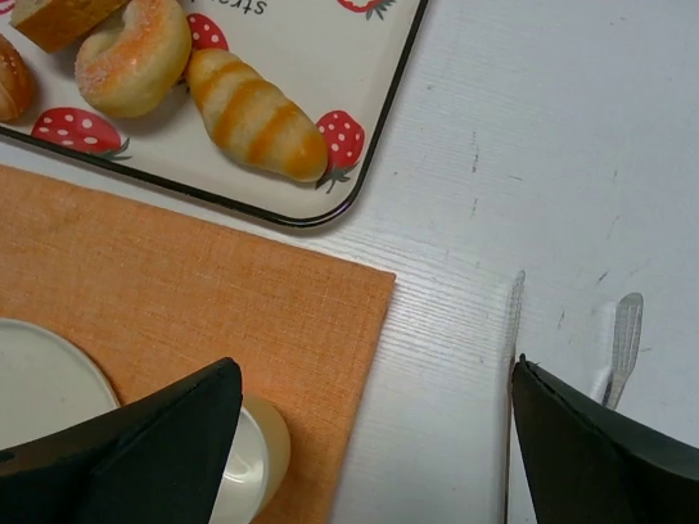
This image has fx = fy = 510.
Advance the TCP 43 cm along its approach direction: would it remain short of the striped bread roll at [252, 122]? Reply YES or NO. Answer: NO.
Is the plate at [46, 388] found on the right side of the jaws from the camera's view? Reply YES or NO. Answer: NO.
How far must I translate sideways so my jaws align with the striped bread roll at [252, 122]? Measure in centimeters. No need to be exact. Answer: 9 cm to the left.
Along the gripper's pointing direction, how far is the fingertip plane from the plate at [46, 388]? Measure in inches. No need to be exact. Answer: 4 in.
